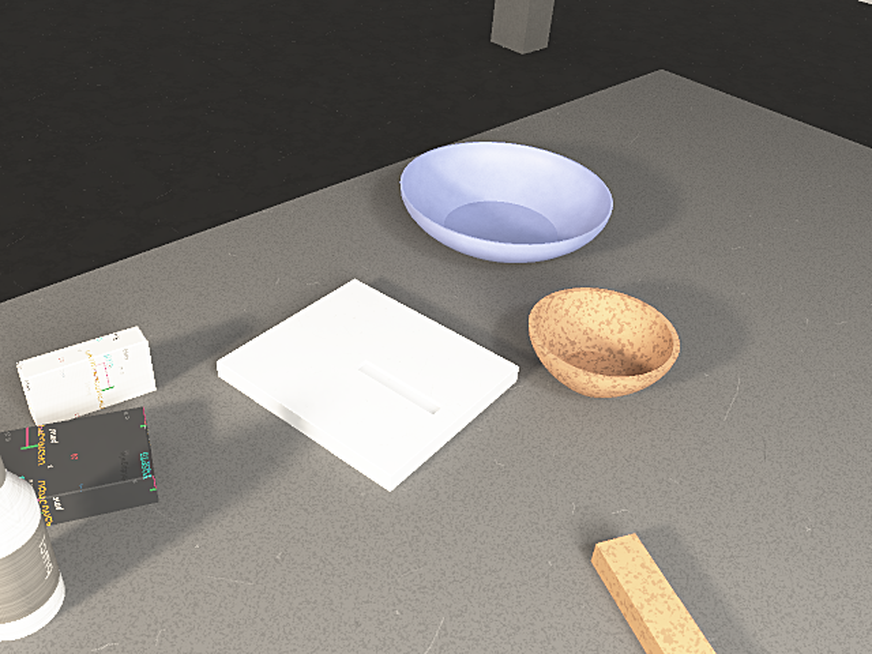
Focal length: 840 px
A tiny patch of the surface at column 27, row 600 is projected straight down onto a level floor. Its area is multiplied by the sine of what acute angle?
Roughly 0 deg.
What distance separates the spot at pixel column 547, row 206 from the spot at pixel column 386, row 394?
Roughly 327 mm.
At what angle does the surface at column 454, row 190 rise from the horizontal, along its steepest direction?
Roughly 33 deg.
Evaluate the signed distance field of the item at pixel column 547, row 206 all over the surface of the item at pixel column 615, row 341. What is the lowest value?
Roughly 54 mm.
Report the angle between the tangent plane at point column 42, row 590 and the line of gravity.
Roughly 0 deg.
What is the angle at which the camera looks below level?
Roughly 37 deg.
